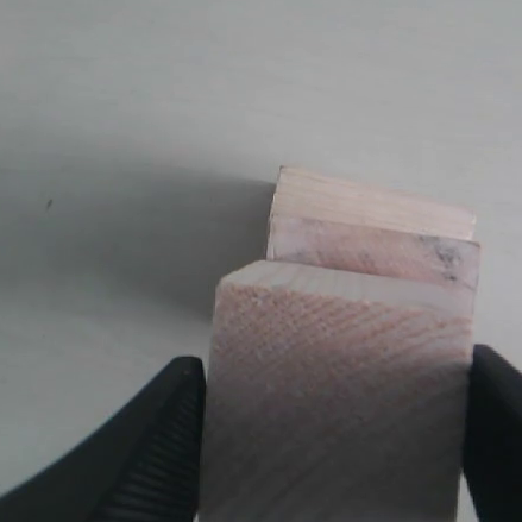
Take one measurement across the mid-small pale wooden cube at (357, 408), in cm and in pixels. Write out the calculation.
True size ≈ 4.6 cm
Opposite edges: (207, 395), (464, 418)
Apparent size = √((464 - 207)² + (418 - 395)²) = 258 px
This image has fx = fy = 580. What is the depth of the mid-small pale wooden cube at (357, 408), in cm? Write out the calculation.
Depth = focal length × true size / apparent size = 580 × 4.6 / 258 = 10.3 cm
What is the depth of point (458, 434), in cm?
10.5
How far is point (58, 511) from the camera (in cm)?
6.8
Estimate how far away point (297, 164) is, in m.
0.310
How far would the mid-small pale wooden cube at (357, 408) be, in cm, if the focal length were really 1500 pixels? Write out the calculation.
Depth = focal length × true size / apparent size = 1500 × 4.6 / 258 = 26.7 cm
